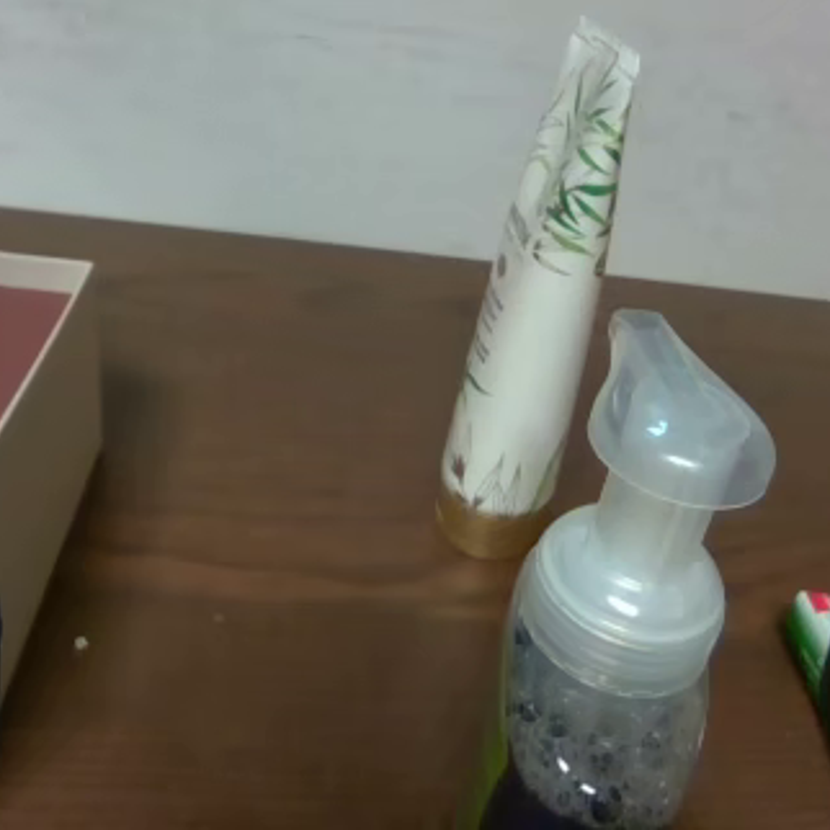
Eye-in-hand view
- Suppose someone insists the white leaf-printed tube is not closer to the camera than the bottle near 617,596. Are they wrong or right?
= right
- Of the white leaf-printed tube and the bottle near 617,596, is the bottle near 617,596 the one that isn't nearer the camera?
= no
